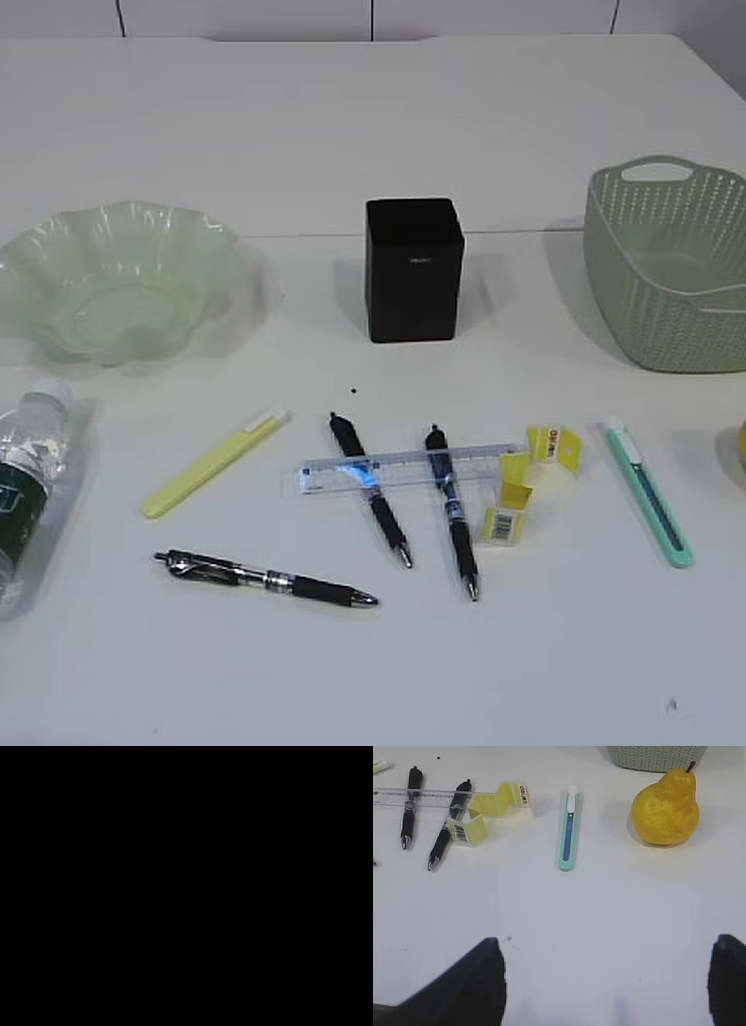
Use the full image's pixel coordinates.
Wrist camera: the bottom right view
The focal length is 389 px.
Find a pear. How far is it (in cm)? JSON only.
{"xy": [665, 810], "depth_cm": 40.3}
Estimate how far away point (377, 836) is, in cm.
44.6
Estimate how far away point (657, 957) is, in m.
0.357
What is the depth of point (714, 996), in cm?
11.5
